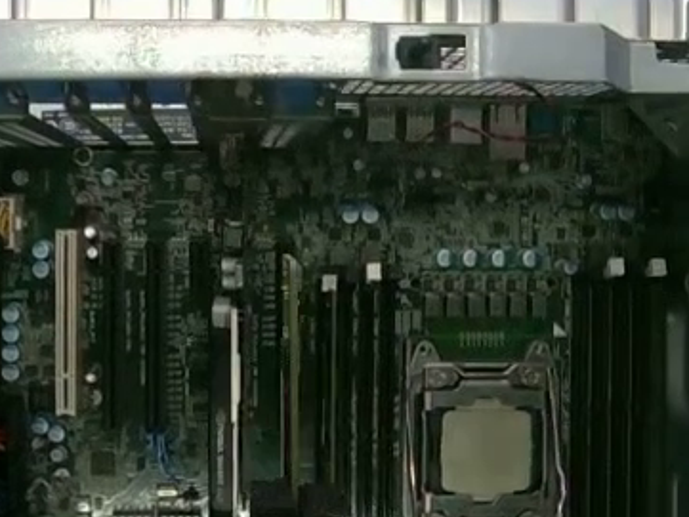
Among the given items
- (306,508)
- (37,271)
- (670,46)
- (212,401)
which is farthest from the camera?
(37,271)

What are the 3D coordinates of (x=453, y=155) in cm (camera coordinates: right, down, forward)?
(5.1, -5.0, 37.3)

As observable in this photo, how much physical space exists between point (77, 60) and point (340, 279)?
0.627ft

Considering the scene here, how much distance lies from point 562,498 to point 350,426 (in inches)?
4.30

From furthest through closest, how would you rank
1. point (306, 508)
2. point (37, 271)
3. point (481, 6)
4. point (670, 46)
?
1. point (481, 6)
2. point (37, 271)
3. point (670, 46)
4. point (306, 508)

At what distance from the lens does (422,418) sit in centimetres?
37.1

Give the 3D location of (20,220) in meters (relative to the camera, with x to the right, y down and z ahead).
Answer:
(-0.145, -0.017, 0.324)

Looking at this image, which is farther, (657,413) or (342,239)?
(657,413)

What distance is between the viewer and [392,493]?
14.72 inches

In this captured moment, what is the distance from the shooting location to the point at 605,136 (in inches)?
15.03

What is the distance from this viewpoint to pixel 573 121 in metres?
0.38

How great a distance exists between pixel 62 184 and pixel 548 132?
235 mm

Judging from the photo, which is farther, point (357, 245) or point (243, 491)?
point (357, 245)

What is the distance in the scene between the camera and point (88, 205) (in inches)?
13.62

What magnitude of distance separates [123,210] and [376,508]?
0.616 ft

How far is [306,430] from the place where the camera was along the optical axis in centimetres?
36.7

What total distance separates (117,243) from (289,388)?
10.7 cm

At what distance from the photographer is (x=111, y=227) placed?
349mm

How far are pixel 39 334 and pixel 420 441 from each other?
189 mm

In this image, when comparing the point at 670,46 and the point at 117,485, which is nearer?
the point at 670,46

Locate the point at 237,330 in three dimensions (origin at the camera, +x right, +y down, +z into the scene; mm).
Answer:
(-42, 28, 291)

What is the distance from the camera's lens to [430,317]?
37.4 cm

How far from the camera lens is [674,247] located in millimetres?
386
